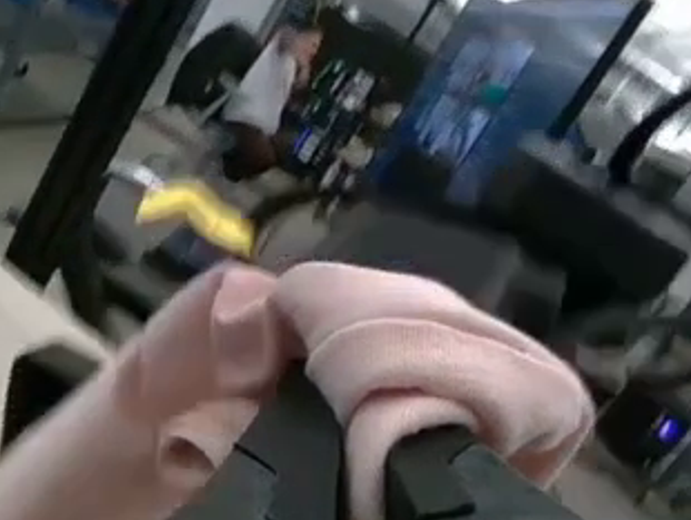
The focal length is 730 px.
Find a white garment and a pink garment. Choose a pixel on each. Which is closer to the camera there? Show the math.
White garment: pixel (252, 108), depth ~ 450.2 cm
Pink garment: pixel (422, 364), depth ~ 8.8 cm
Compare the depths: 8.8 < 450.2
Closer to the camera: pink garment
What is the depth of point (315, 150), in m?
4.443
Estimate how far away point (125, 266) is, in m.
1.039
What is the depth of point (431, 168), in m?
1.113
